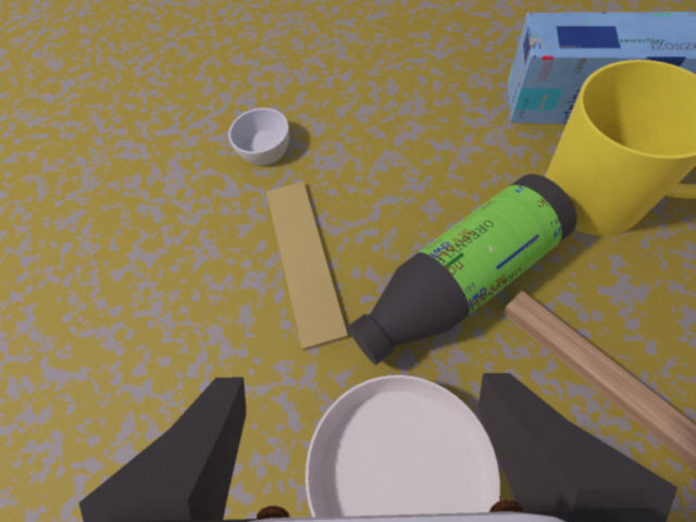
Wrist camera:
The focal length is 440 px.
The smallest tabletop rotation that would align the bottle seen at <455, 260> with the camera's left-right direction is 37 degrees.
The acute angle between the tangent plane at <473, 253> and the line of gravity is 81 degrees.
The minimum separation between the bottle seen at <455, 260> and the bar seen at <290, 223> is 0.5 in.
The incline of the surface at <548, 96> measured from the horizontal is 90 degrees.
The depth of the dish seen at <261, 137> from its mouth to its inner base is 0.8 in.
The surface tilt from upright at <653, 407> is 90 degrees.
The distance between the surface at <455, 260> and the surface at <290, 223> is 5.5 in.
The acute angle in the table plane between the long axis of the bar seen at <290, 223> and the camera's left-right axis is 75 degrees.
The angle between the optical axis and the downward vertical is 28 degrees.
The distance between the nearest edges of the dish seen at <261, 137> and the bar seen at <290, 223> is 1.1 in.
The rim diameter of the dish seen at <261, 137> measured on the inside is 1.9 in.
